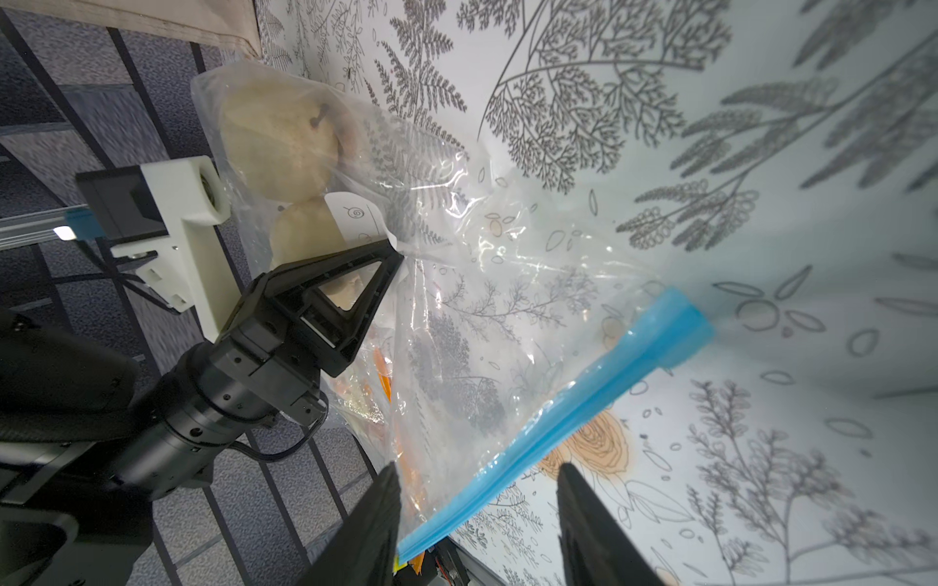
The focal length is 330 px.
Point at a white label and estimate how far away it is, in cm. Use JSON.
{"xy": [356, 214], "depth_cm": 21.2}
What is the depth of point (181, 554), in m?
0.582
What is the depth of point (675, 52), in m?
0.077
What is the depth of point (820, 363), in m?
0.075
